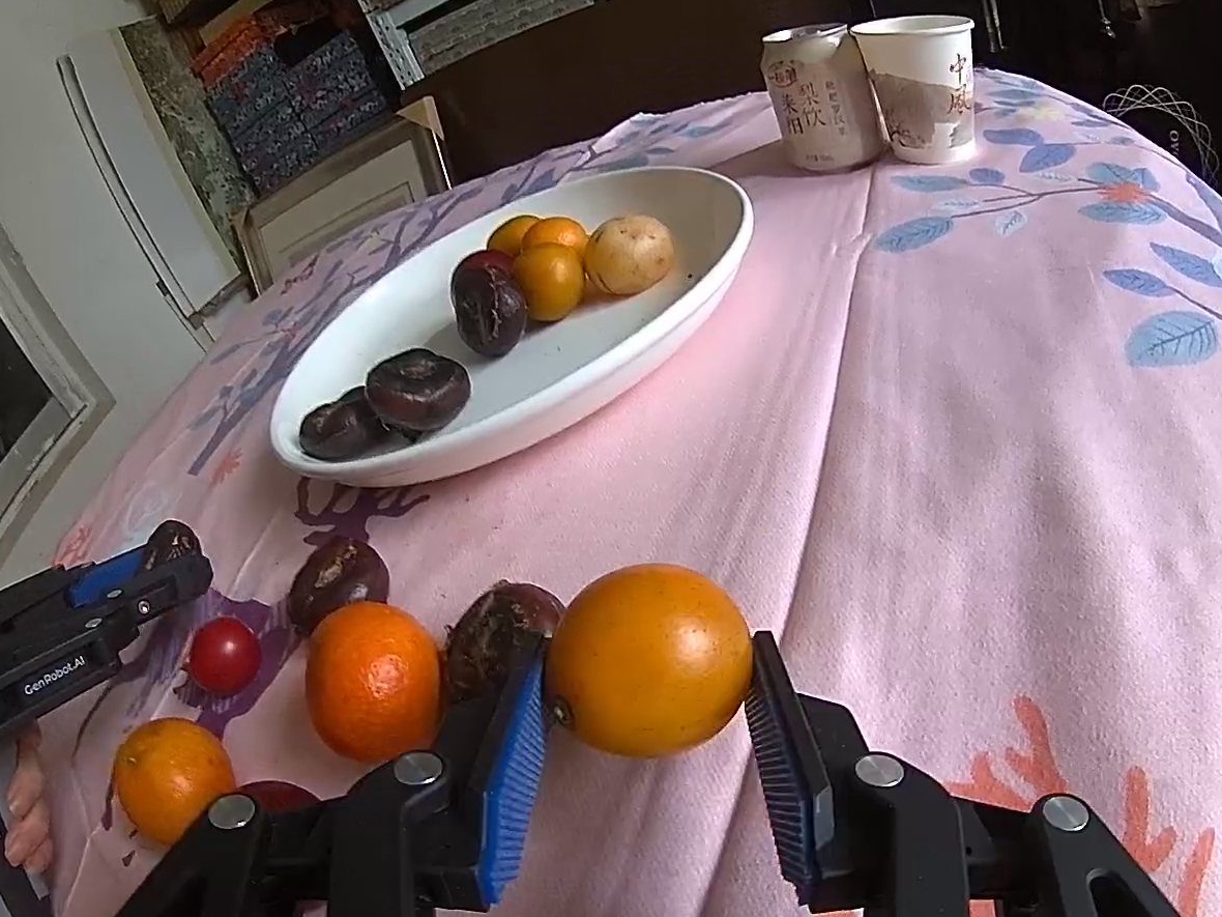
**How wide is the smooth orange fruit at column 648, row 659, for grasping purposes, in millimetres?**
roughly 37 mm

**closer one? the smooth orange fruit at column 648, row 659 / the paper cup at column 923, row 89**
the smooth orange fruit

